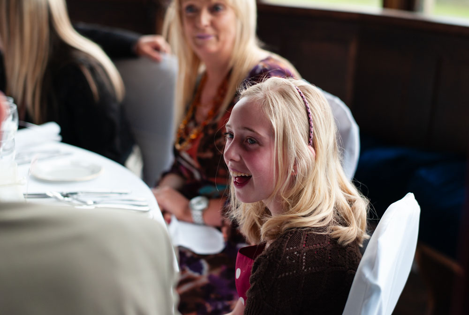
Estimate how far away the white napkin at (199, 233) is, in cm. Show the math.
Opposite edges: (168, 228), (224, 244)
Physical span ~ 14.5 cm
Span in the image = sqrt((224 - 168)**2 + (244 - 228)**2) = 58 px
Focal length ~ 1180 px
Depth = focal length * physical span / span in the image = 1180 * 14.5 / 58 = 295.0 cm
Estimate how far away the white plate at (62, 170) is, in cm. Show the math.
Opposite edges: (30, 170), (101, 170)
Physical span ~ 16.3 cm
Span in the image = 101 - 30 = 71 px
Depth = focal length * physical span / span in the image = 1180 * 16.3 / 71 = 270.9 cm
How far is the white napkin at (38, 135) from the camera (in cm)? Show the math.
Opposite edges: (15, 141), (60, 129)
Physical span ~ 11.6 cm
Span in the image = sqrt((60 - 15)**2 + (141 - 129)**2) = 47 px
Depth = focal length * physical span / span in the image = 1180 * 11.6 / 47 = 291.2 cm
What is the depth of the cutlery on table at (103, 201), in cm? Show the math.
Opposite edges: (46, 194), (146, 201)
Physical span ~ 21.5 cm
Span in the image = sqrt((146 - 46)**2 + (201 - 194)**2) = 100 px
Depth = focal length * physical span / span in the image = 1180 * 21.5 / 100 = 253.7 cm
